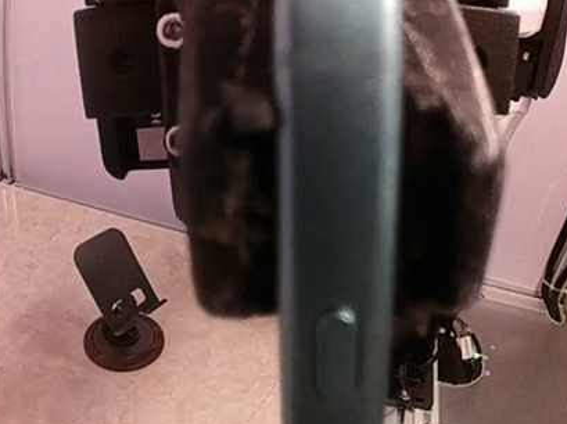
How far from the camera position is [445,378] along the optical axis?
1.778 ft

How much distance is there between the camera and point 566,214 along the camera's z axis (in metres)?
0.670

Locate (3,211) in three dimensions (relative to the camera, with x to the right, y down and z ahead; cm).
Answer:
(-46.3, -0.7, 72.2)

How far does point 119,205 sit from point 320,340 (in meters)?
0.862

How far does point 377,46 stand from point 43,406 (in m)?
0.508

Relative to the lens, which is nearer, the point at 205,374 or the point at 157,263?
the point at 205,374

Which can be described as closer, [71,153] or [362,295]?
[362,295]

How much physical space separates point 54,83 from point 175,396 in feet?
1.933

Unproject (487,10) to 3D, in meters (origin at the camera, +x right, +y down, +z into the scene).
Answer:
(0.044, -0.046, 0.096)

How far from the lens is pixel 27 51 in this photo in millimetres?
764

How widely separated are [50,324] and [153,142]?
50.4 cm

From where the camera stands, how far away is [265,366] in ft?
1.748

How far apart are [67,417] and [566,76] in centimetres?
74.2

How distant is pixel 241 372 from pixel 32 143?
2.032 feet

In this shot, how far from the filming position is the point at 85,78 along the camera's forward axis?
0.101 metres

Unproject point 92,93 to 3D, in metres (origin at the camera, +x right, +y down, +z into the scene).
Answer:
(-0.043, -0.027, 0.103)

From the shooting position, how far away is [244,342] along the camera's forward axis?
0.562 meters

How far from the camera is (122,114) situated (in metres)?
0.106

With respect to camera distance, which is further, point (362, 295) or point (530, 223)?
point (530, 223)

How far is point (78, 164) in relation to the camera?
836mm

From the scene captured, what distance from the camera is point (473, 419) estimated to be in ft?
1.605

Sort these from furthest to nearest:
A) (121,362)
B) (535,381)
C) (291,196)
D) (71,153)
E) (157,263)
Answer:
(71,153), (157,263), (535,381), (121,362), (291,196)

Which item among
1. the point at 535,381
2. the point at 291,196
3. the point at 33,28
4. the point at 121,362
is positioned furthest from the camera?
the point at 33,28
